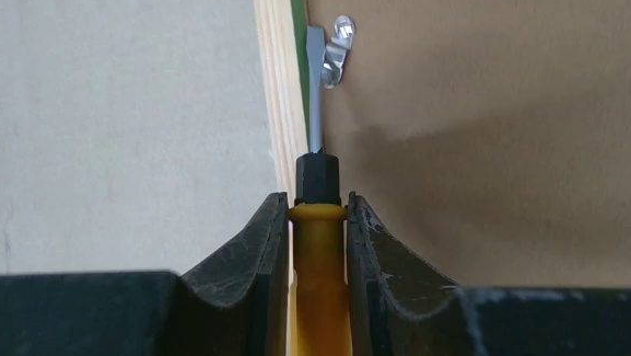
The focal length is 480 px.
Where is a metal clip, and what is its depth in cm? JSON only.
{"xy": [339, 46], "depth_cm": 16.2}
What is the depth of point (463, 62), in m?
0.146
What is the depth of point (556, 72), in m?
0.135
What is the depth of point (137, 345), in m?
0.031
